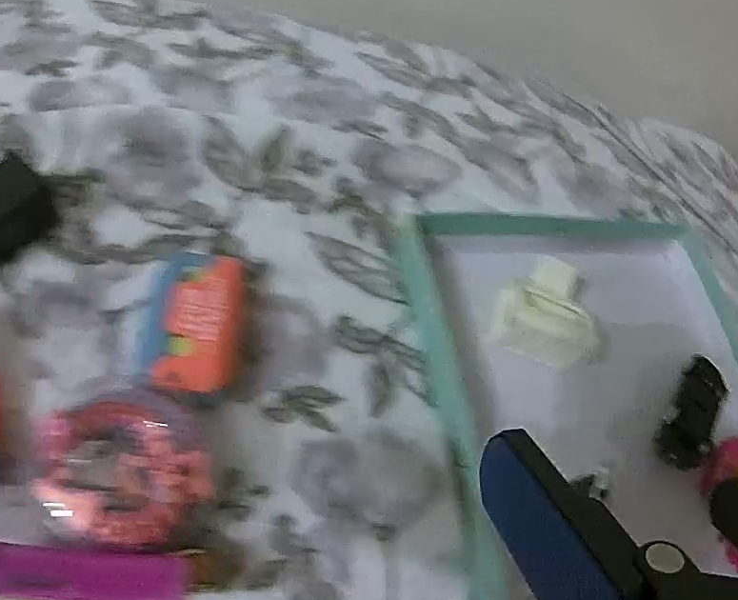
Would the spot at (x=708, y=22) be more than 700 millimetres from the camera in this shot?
No.
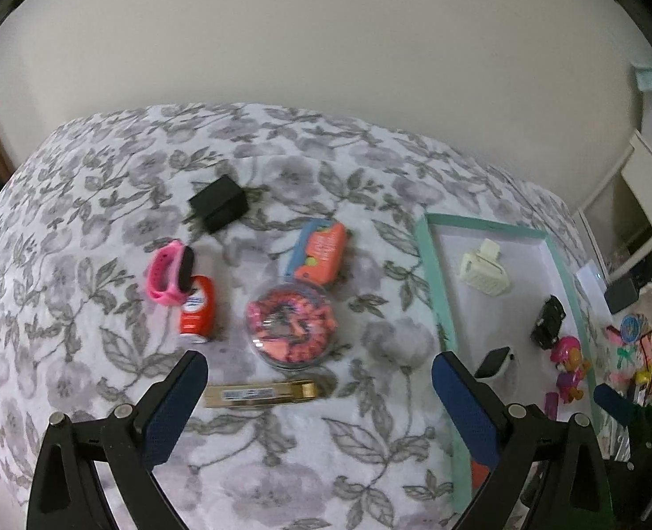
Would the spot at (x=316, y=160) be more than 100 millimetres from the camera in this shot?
Yes.
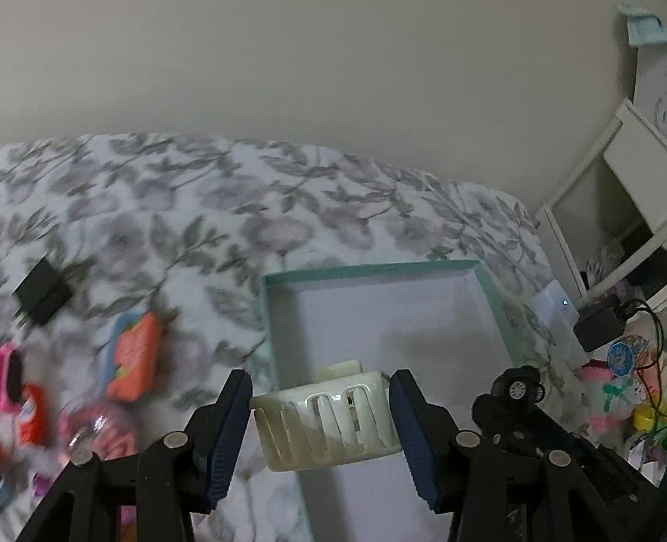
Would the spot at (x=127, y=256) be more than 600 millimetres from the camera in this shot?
No.
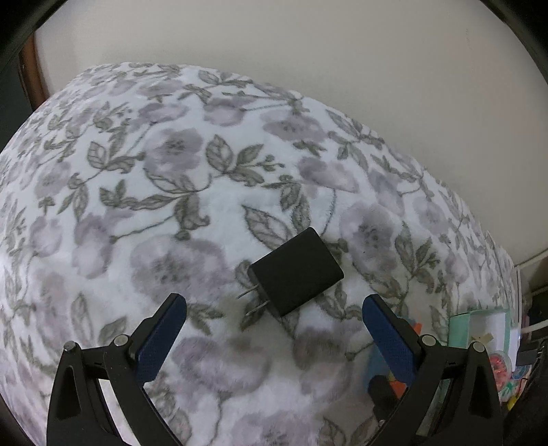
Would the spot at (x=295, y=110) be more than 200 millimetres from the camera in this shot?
Yes.
